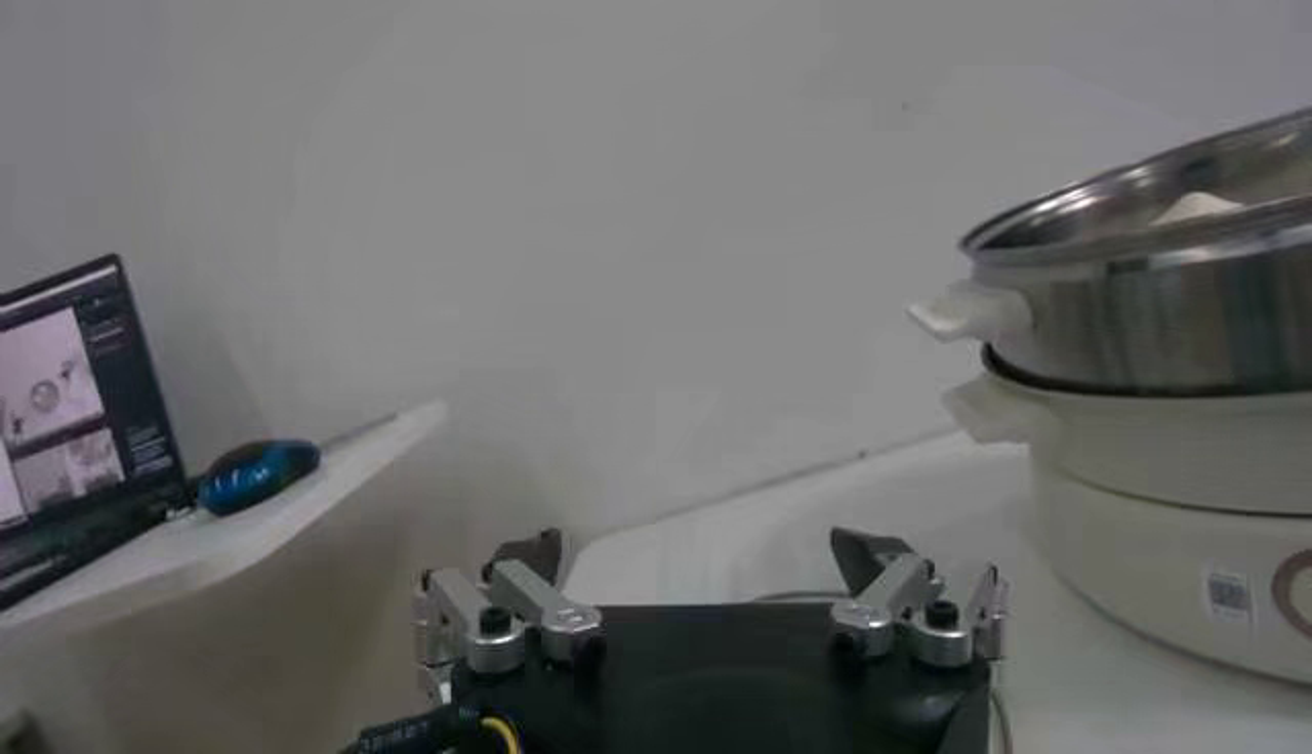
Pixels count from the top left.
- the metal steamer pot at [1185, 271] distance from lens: 26.3 cm
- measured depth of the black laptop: 69.1 cm
